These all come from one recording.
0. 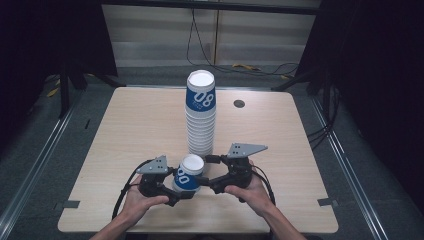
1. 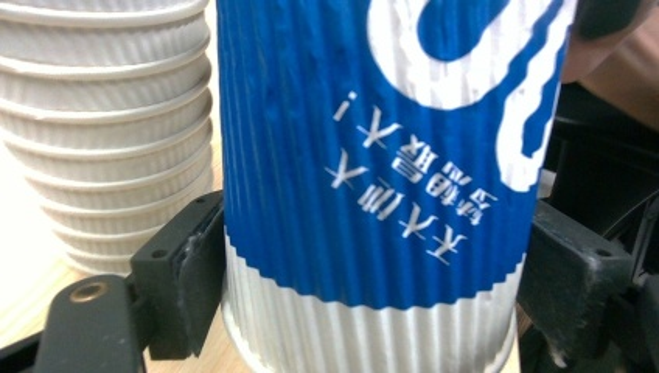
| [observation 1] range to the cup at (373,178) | 4.7 cm |
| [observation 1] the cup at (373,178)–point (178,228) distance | 4.9 cm |
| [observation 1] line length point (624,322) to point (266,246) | 6.3 cm |
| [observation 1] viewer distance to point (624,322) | 5.8 cm |
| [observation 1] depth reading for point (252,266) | 6.0 cm |
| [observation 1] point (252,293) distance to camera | 6.2 cm |
